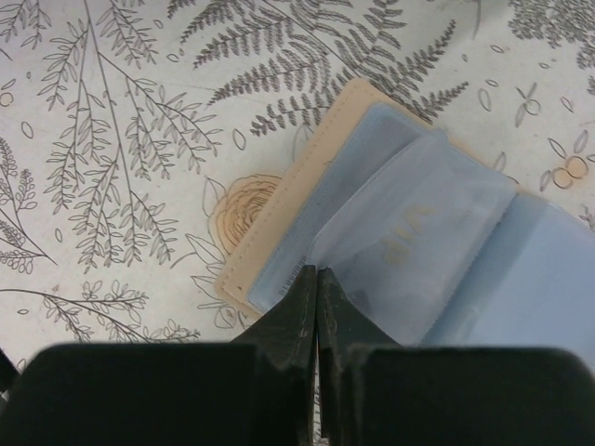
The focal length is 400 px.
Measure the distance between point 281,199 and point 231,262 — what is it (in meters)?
0.033

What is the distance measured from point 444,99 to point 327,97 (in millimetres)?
50

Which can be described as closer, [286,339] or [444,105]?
[286,339]

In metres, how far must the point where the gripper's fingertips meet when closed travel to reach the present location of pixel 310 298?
0.041

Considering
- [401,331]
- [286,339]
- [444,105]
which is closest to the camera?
[286,339]

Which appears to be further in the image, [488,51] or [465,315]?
[488,51]

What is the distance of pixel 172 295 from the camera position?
0.166m

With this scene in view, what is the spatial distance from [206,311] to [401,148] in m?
0.103

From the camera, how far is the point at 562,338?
0.478 ft

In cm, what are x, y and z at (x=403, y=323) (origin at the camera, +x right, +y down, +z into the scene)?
(3.9, 3.7, 14.6)

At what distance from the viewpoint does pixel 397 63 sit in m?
0.171

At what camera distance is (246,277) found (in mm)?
163

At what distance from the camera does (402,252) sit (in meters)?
0.148

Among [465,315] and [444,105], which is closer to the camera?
[465,315]

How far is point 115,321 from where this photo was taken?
6.54 inches

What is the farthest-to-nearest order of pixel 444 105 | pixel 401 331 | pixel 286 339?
pixel 444 105 → pixel 401 331 → pixel 286 339

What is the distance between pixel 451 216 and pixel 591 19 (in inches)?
4.50

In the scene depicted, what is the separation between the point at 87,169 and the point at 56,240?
0.032 metres

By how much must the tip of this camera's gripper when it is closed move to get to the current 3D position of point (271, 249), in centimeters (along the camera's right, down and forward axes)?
(-1.8, -0.9, 1.4)

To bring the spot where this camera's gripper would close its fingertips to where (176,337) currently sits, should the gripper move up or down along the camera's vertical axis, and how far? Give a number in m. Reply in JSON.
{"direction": "down", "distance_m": 0.026}

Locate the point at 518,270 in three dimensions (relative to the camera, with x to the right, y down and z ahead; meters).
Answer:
(0.082, 0.018, 0.145)

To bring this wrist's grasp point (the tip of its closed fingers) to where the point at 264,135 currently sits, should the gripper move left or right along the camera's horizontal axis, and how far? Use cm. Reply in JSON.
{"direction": "left", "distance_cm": 2.1}

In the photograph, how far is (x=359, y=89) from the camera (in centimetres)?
16.8

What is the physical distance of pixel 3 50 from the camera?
0.180 metres

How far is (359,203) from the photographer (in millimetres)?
153

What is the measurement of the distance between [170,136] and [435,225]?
114mm

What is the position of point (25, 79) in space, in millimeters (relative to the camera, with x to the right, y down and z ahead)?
(-116, -62, 178)
